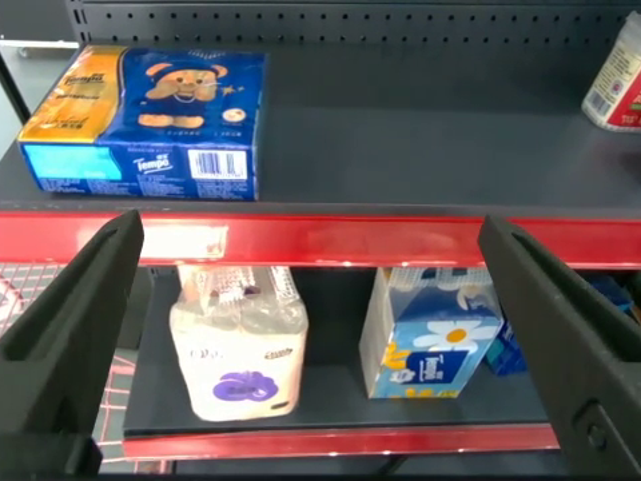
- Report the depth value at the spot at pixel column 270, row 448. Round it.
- 26 inches
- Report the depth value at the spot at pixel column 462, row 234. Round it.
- 14 inches
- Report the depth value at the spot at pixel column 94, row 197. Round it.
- 13 inches
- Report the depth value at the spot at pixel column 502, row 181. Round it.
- 15 inches
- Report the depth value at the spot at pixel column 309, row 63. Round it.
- 19 inches
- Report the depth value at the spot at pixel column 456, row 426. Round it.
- 27 inches
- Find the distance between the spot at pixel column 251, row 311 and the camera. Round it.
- 21 inches
